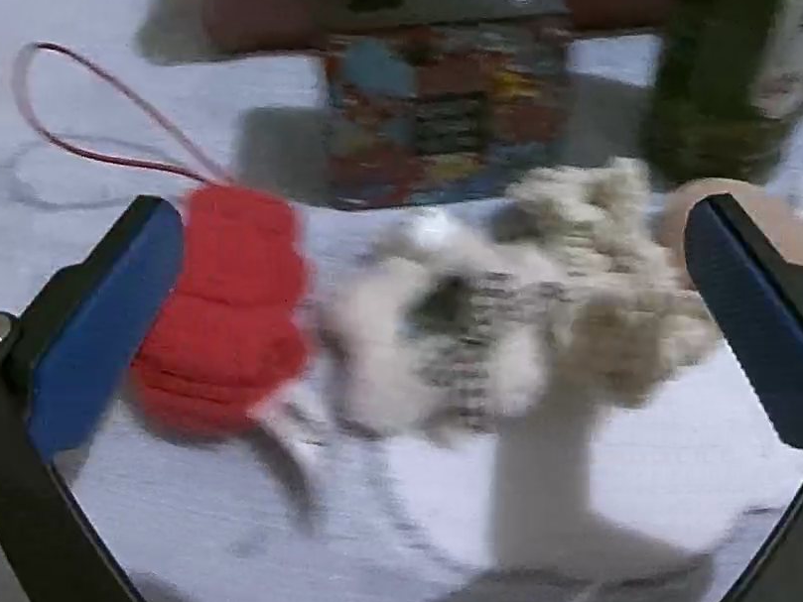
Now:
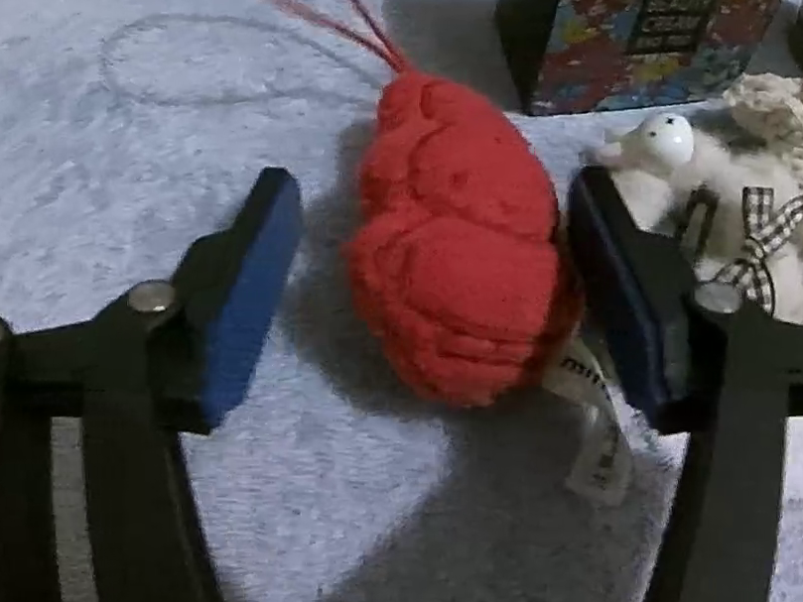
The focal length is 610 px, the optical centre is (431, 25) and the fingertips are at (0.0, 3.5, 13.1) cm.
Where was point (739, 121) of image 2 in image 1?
[525, 212]
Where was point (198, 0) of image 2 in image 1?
[103, 115]
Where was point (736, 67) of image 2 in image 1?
[542, 161]
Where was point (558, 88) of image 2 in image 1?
[361, 188]
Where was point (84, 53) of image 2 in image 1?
[18, 154]
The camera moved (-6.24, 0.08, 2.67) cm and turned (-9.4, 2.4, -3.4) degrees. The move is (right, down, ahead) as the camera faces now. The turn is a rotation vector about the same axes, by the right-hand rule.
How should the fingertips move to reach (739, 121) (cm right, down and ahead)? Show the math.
In image 1: (525, 212)
Lens distortion: too large to triangulate
Depth by eye ~ 14.1 cm
Right of the camera ~ 7.9 cm
Down from the camera ~ 2.5 cm
Offset = (right, down, depth) - fingertips = (7.9, 2.5, 14.1) - (0.0, 3.5, 13.1) = (7.9, -1.0, 1.0) cm
Between the fingers? no
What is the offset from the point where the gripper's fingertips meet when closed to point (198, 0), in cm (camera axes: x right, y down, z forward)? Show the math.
In image 1: (103, 115)
Lens distortion: too large to triangulate
Depth by eye ~ 17.5 cm
Right of the camera ~ -7.1 cm
Down from the camera ~ -0.8 cm
Offset = (right, down, depth) - fingertips = (-7.1, -0.8, 17.5) - (0.0, 3.5, 13.1) = (-7.1, -4.3, 4.4) cm
Between the fingers? no
